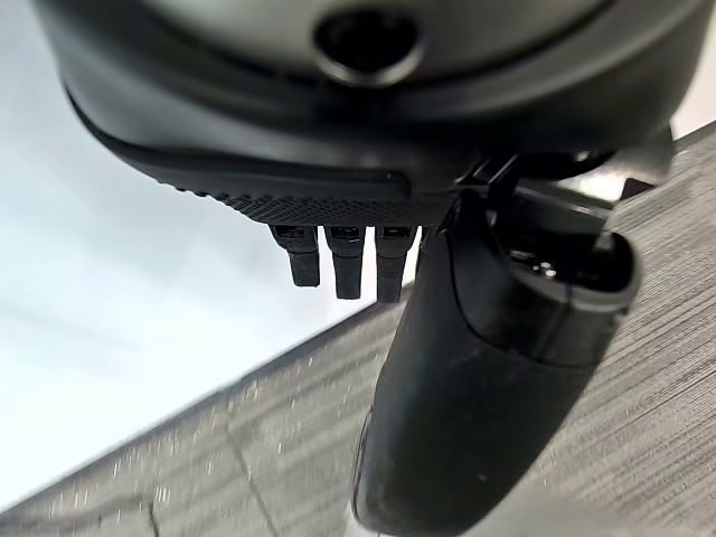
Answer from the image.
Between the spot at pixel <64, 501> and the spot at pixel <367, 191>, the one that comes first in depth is the spot at pixel <367, 191>.
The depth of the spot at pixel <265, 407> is 46.5 centimeters.
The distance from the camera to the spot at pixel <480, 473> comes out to 7.2 centimeters.
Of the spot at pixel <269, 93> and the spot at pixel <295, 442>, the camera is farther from the spot at pixel <295, 442>.
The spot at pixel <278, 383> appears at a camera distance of 47.0 centimeters.
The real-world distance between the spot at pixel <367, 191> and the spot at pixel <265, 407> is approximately 47.1 centimeters.
